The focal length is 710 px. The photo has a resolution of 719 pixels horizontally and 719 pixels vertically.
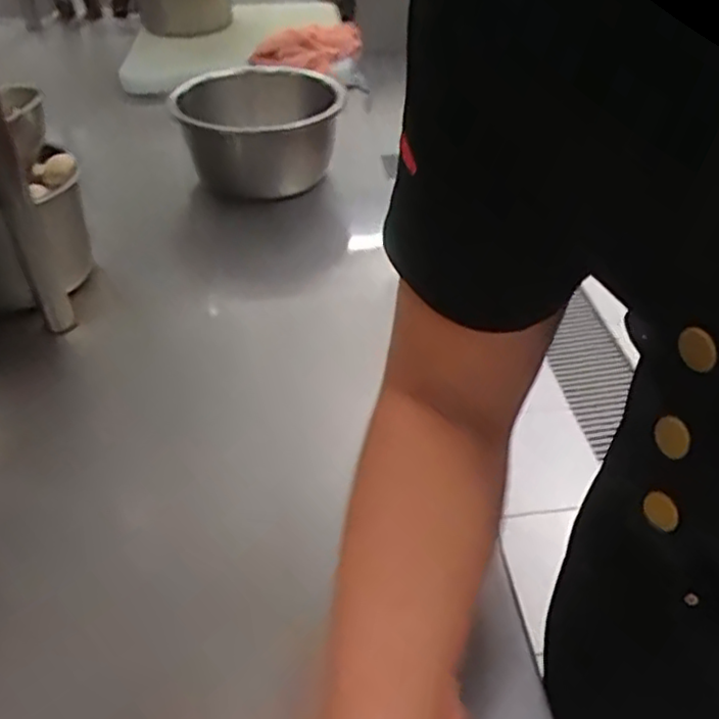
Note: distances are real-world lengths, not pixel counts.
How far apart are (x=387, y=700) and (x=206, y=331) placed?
1.712 feet

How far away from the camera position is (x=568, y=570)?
2.070ft

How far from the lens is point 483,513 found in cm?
37.2

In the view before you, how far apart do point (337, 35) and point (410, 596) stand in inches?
38.03

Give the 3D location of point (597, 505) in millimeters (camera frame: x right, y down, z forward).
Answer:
(192, 117, 572)

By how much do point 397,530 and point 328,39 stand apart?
903 mm

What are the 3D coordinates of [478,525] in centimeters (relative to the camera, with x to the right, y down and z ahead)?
(6.2, 8.6, 36.7)

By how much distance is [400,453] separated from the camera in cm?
38.6

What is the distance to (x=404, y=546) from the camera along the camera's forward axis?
0.348 meters

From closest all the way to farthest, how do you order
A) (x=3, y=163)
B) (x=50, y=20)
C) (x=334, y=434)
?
(x=3, y=163) < (x=334, y=434) < (x=50, y=20)

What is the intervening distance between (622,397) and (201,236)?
47.6 cm

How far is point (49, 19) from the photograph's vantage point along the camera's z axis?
1.272m

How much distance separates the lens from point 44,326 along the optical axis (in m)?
0.607

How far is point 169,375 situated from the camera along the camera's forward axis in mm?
722

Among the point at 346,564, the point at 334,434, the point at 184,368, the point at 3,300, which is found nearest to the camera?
the point at 346,564

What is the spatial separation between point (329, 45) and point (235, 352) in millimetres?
532

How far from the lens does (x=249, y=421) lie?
802 millimetres

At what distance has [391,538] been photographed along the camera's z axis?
0.352 m

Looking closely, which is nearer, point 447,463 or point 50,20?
point 447,463

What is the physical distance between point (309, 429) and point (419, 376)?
0.485 m

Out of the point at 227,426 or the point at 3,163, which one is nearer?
the point at 3,163

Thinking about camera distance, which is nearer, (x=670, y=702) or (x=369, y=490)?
(x=369, y=490)

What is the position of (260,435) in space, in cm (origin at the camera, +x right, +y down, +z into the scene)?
(-11.3, 8.7, 81.3)
